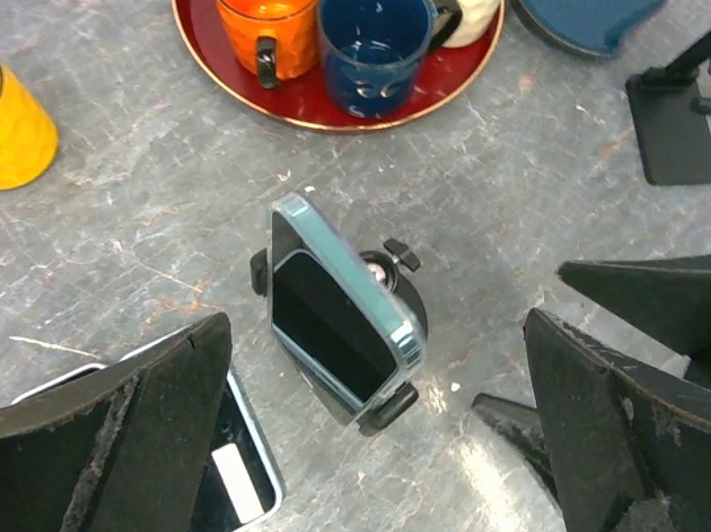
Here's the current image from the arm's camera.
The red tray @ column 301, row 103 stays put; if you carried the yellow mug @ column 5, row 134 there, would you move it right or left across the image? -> right
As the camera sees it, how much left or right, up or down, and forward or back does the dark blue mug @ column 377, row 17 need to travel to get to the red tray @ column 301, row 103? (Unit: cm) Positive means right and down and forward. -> [-6.7, +6.6, +2.2]
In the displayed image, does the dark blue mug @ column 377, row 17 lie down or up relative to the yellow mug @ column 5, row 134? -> up
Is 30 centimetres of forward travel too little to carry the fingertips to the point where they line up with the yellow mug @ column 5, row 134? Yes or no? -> no
